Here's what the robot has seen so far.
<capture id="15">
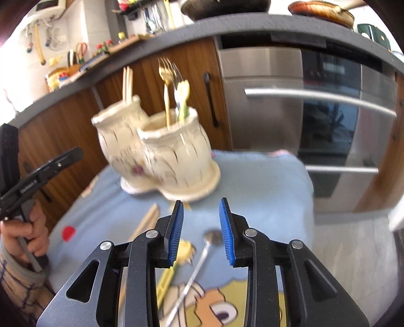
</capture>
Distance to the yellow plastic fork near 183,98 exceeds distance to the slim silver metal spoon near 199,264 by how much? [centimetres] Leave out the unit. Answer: 4.5
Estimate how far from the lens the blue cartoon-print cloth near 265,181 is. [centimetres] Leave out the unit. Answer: 22.5
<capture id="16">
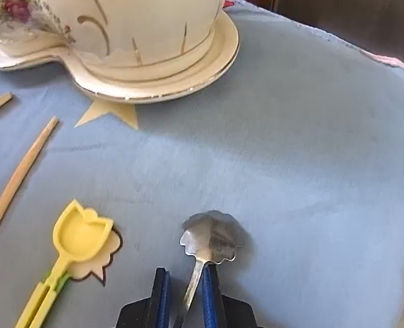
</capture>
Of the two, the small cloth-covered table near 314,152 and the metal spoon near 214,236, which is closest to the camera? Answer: metal spoon
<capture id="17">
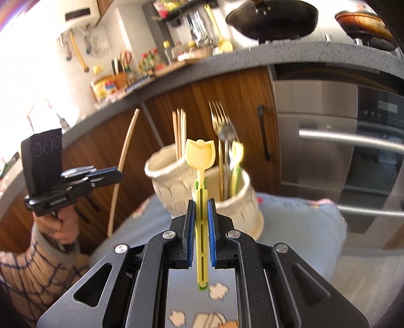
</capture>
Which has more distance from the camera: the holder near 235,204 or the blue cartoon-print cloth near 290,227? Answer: blue cartoon-print cloth
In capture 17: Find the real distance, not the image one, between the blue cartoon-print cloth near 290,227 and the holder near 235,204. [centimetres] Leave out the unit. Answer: 13.6
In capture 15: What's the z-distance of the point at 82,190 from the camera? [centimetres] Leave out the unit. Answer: 44.1
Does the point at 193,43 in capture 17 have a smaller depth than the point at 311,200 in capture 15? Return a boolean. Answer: False
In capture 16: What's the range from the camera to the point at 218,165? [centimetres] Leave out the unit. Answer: 15.0
